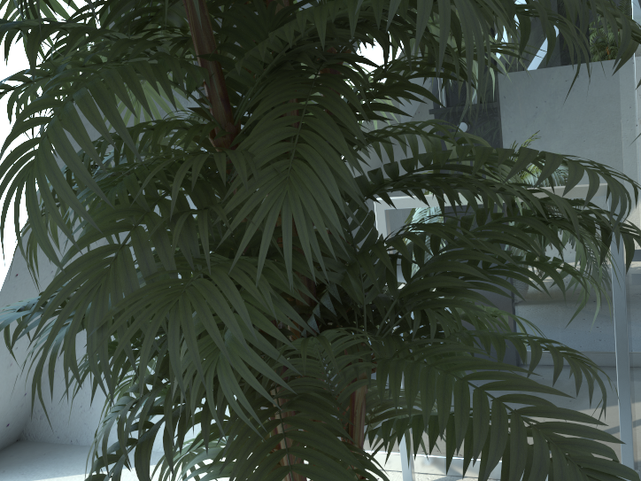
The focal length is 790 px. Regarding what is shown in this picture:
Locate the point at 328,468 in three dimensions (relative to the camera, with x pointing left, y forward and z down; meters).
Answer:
(-0.01, 0.90, 0.26)

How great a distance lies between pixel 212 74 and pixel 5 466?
7.65 ft

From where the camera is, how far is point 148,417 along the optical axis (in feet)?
3.46

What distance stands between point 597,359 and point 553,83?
74cm

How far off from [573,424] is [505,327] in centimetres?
33

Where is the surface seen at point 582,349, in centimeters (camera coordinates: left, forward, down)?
(-71, 212, 30)

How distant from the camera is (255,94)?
0.97 m

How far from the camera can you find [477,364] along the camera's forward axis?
0.87 metres

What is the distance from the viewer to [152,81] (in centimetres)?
78

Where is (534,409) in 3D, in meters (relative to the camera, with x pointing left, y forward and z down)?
(-0.22, 0.80, 0.17)

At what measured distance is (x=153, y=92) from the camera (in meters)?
1.32

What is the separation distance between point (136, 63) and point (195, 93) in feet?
5.49

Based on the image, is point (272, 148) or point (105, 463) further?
point (105, 463)

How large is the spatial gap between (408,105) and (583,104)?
0.46m

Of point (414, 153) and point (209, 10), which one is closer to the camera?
point (209, 10)

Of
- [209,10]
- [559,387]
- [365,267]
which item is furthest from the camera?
[559,387]

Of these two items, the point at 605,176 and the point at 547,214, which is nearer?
the point at 605,176

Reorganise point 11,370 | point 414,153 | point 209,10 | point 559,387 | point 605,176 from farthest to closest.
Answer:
1. point 11,370
2. point 559,387
3. point 414,153
4. point 209,10
5. point 605,176

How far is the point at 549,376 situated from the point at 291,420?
1384 millimetres

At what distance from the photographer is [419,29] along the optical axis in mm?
631

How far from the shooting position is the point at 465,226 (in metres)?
1.05

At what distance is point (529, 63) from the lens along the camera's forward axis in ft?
6.67

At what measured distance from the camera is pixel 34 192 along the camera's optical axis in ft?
2.44
